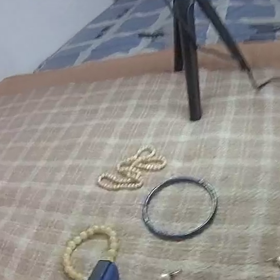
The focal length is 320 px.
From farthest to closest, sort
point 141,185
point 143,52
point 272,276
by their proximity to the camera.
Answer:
point 143,52
point 141,185
point 272,276

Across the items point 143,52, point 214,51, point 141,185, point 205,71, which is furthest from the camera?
point 143,52

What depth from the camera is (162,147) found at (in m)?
0.374

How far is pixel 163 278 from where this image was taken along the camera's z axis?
23.9 cm

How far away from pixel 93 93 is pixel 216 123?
23.5 centimetres

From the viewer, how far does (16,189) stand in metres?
0.399

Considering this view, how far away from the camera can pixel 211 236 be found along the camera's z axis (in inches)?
10.27

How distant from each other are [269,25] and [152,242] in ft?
1.799

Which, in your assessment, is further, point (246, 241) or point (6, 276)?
point (6, 276)

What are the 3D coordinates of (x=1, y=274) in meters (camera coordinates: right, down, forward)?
(-0.152, 0.135, 0.298)

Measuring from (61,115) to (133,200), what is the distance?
24.5 cm

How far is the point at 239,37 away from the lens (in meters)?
0.598

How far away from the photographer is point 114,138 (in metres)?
0.414

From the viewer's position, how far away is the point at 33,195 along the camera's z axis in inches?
14.87

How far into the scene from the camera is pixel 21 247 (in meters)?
0.320

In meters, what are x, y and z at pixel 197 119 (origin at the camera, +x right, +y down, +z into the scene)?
(0.071, -0.025, 0.394)

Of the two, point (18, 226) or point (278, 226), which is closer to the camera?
point (278, 226)

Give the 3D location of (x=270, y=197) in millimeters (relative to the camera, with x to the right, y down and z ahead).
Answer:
(117, 51, 270)

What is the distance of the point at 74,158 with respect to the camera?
1.334ft

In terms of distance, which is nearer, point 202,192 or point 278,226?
point 278,226

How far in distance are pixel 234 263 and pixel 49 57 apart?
0.786m

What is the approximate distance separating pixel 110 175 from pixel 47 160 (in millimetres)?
115

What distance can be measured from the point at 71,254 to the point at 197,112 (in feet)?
0.751
